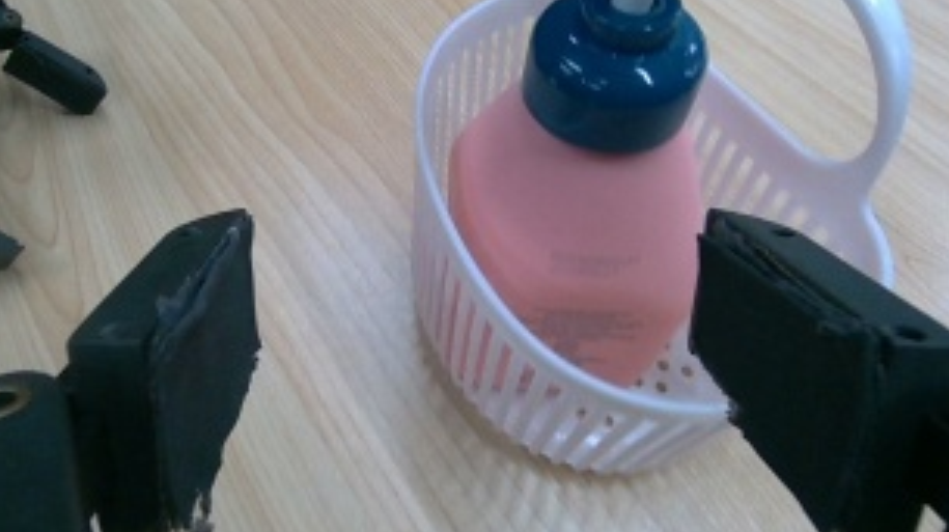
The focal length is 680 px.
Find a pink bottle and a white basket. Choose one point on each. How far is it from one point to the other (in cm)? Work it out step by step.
Pink bottle: pixel (574, 185), depth ≈ 15.1 cm
White basket: pixel (763, 160), depth ≈ 18.2 cm
Offset across the image ≈ 5.9 cm
Depth offset = 18.2 - 15.1 = 3.1 cm
Distance = sqrt(offset across the image^2 + depth offset^2) = sqrt(5.9^2 + 3.1^2) = 6.7 cm
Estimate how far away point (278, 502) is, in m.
0.21
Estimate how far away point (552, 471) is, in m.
0.22
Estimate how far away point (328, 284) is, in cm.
26.0
